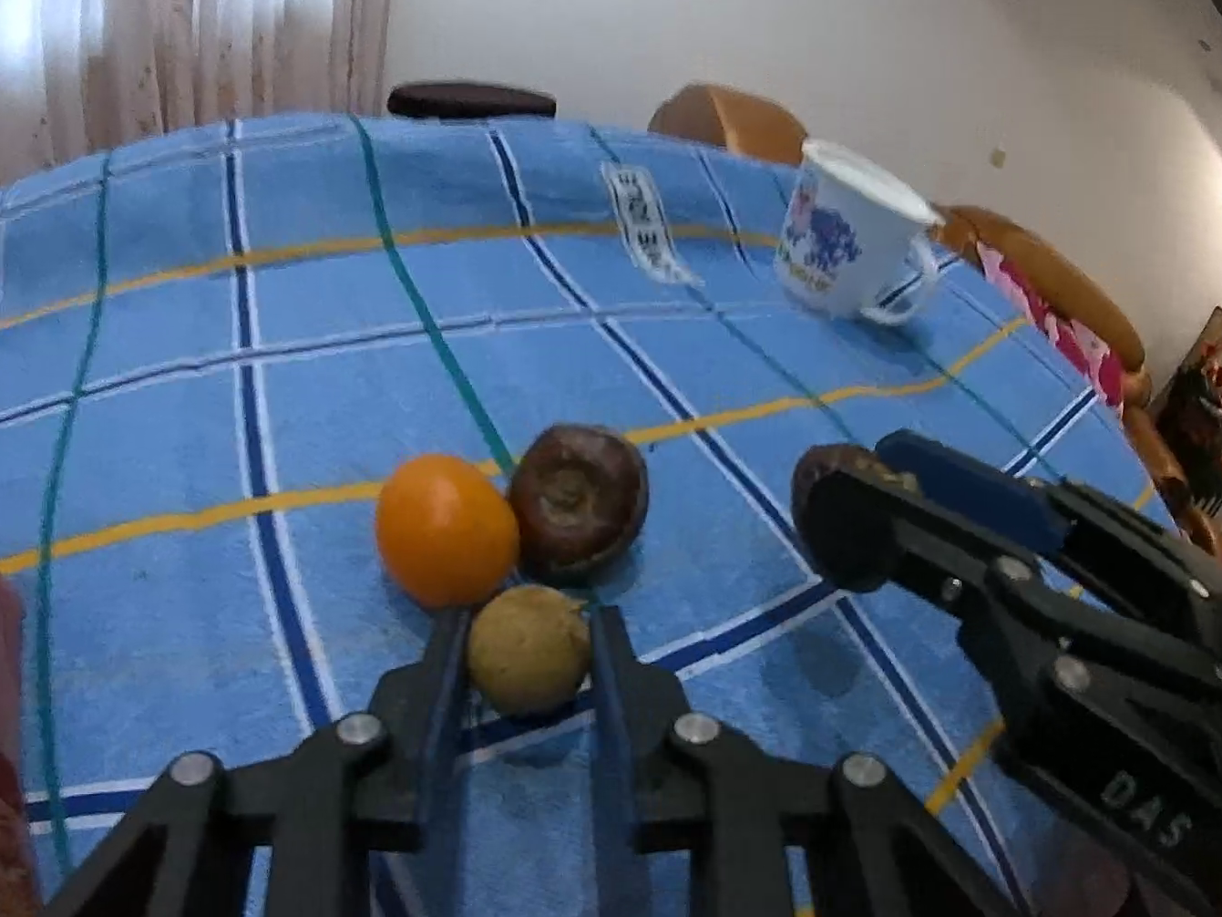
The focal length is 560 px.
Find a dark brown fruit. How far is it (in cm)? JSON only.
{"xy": [578, 490], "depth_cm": 14.5}
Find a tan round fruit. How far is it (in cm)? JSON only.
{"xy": [527, 639], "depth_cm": 10.9}
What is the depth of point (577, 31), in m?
1.71
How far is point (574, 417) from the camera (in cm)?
19.9
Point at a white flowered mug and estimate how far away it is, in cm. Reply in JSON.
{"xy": [851, 223], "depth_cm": 26.6}
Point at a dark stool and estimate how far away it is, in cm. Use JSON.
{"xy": [415, 100], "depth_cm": 153.0}
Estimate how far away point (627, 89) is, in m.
1.88
